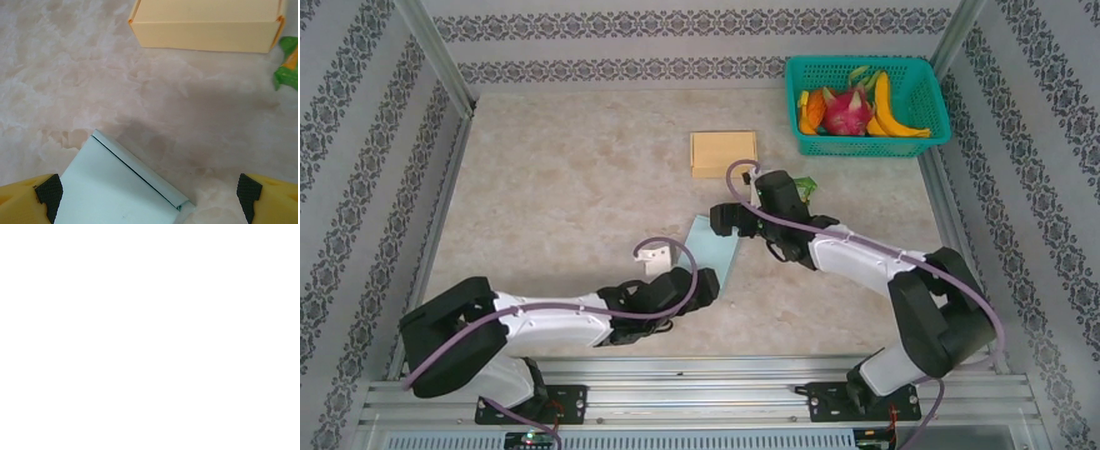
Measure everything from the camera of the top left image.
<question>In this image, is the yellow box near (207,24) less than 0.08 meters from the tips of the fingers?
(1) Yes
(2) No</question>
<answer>2</answer>
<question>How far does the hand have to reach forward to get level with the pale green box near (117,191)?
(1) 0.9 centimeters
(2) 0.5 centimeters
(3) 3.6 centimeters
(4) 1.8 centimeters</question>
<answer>3</answer>
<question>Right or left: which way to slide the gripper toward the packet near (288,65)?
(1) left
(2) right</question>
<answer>2</answer>
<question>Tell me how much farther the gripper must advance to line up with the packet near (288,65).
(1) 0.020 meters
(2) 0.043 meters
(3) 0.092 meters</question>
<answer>3</answer>
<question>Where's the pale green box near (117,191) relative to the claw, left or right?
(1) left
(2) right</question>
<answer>1</answer>
